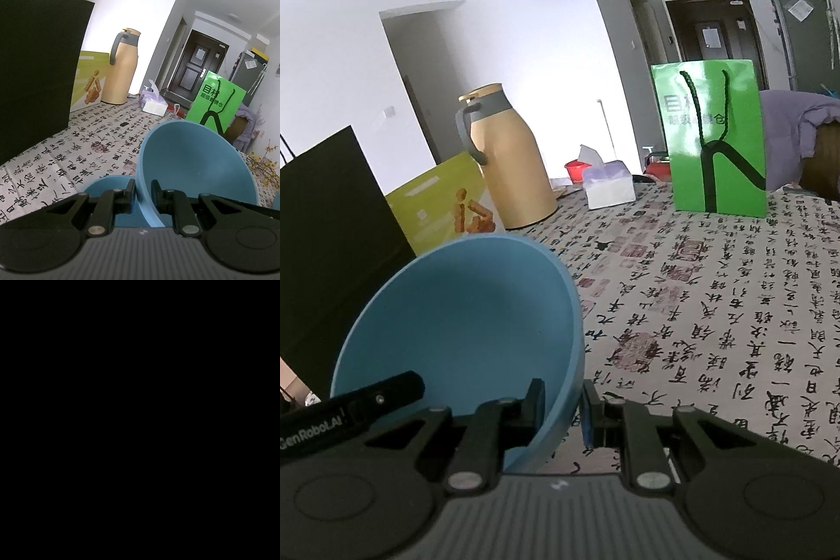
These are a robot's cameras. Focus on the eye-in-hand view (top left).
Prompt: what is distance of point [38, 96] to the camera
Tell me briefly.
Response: Close to 0.9 ft.

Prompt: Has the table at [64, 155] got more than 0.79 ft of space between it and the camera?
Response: yes

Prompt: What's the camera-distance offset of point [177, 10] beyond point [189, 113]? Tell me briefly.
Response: 5.6 ft.

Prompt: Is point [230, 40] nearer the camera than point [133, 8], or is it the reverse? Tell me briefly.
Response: Point [133, 8].

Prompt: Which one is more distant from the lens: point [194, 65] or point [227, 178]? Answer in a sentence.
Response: Point [194, 65] is the farther one.

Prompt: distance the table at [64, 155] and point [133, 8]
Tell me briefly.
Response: Approximately 10.8 ft.

